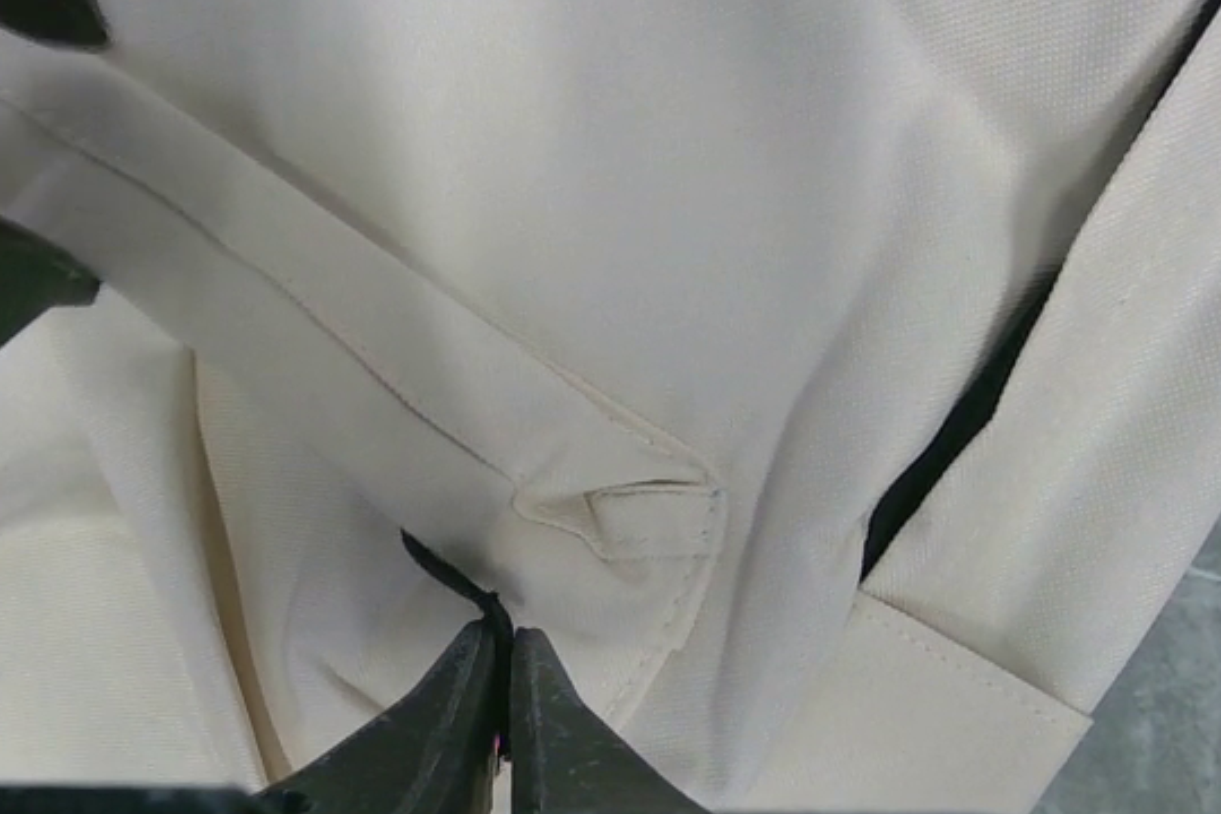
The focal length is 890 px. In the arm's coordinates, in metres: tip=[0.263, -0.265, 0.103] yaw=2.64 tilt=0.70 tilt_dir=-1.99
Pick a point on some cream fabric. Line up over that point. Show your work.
Cream fabric: at (593, 292)
Spot straight below the gripper: (525, 598)
Gap right in the image ≈ 0.012 m
Gap up in the image ≈ 0.060 m
Image right, in the arm's axes = (cos(yaw), sin(yaw)) = (cos(2.64), sin(2.64)) = (-0.877, 0.481)
Image up, in the arm's axes = (-sin(yaw), cos(yaw)) = (-0.481, -0.877)
Move = gap right × image right + gap up × image up = 0.012 × (-0.877, 0.481) + 0.060 × (-0.481, -0.877) = (-0.039, -0.047) m
Goal = tip + move = (0.263, -0.265) + (-0.039, -0.047) = (0.224, -0.312) m
Distance to move = √((-0.039)² + (-0.047)²) = 0.061 m
Already lined up (within 0.02 m)? 0.061 ≥ 0.02, so no
